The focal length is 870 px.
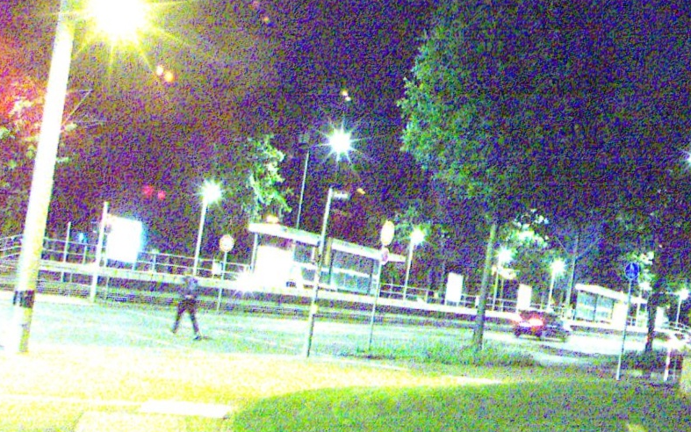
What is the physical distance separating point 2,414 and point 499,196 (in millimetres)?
17269

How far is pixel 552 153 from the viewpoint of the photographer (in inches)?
897

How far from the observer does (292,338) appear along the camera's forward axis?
2654cm

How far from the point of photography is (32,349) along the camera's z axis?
587 inches

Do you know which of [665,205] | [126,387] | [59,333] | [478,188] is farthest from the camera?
[665,205]

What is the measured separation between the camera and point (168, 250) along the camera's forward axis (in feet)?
227

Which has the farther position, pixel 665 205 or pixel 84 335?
pixel 665 205

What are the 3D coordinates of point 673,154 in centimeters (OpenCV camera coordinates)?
(1403, -257, 3611)

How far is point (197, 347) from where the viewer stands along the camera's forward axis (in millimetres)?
20217

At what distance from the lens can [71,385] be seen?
35.0 feet

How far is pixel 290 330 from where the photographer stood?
29.6m

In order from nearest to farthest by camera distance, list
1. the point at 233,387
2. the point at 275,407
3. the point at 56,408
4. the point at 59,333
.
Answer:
the point at 56,408 → the point at 275,407 → the point at 233,387 → the point at 59,333

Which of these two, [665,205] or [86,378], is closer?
[86,378]

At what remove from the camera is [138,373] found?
1246cm

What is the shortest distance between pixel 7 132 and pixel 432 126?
101 ft

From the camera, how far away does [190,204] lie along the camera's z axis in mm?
59751

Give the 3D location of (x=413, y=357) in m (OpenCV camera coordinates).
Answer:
(1.74, 3.46, 21.73)

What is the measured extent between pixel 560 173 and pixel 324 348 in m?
8.13

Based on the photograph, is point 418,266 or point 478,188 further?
point 418,266

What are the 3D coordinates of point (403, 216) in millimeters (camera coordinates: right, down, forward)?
(4858, 89, 71766)

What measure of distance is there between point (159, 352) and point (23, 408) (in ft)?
27.4

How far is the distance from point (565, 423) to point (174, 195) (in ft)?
167

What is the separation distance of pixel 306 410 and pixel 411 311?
151 ft
